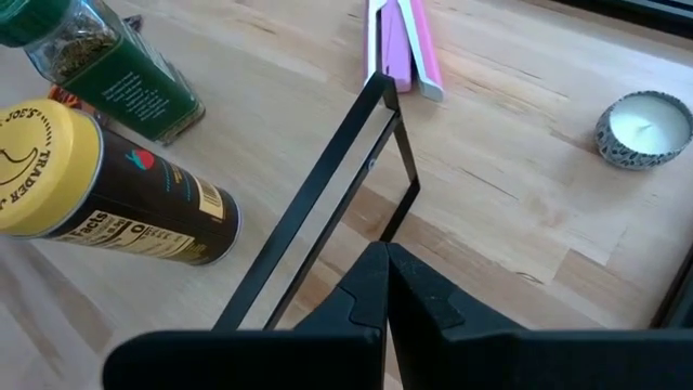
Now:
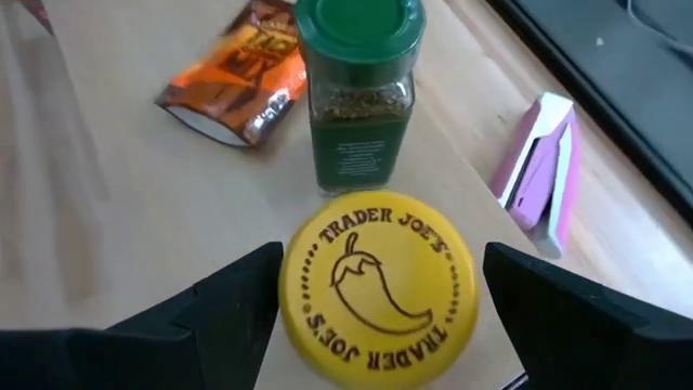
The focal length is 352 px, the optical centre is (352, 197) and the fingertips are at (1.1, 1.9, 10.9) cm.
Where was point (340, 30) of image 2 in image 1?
out of view
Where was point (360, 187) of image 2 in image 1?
[181, 124]
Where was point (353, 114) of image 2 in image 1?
[75, 62]
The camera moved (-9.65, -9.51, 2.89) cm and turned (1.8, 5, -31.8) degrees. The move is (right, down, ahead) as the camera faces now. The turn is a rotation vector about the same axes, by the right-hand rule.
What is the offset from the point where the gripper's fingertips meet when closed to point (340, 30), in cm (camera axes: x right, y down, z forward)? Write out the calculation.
In image 1: out of view, so can't triangulate
Depth ≈ 11.2 cm
Right of the camera = (x - centre x) · depth / focal length = (340 - 352) · 11.2 / 352 = -0.4 cm
Down from the camera = (y - centre y) · depth / focal length = (30 - 197) · 11.2 / 352 = -5.3 cm
From the fingertips = (right, down, depth) - fingertips = (-0.4, -5.3, 11.2) - (1.1, 1.9, 10.9) = (-1.5, -7.2, 0.3) cm
Would closing now pinch that exact spot? no
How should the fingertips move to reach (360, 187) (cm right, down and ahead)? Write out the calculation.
In image 1: (181, 124)
Lens distortion: small
Corrected for the turn = (181, 124) rotated by (-1.8, -5, 31.8) degrees = (209, 42)
Disparity in x = 209 - 360 = -151 px
Pixels from centre = 209 - 352 = -143 px
Depth = (focal length · move right - pixels from centre · move ahead) / disparity = (352 · (-9.65) - (-143) · 2.89) / (-151) = (-3396.8 - (-413.27)) / (-151) = -2983.53 / (-151) = 19.8 cm
Right of the camera = (x - centre x) · depth / focal length = (360 - 352) · 19.8 / 352 = 0.5 cm
Down from the camera = (y - centre y) · depth / focal length = (187 - 197) · 19.8 / 352 = -0.6 cm
From the fingertips = (right, down, depth) - fingertips = (0.5, -0.6, 19.8) - (1.1, 1.9, 10.9) = (-0.6, -2.5, 8.9) cm
Would closing now pinch that exact spot? no
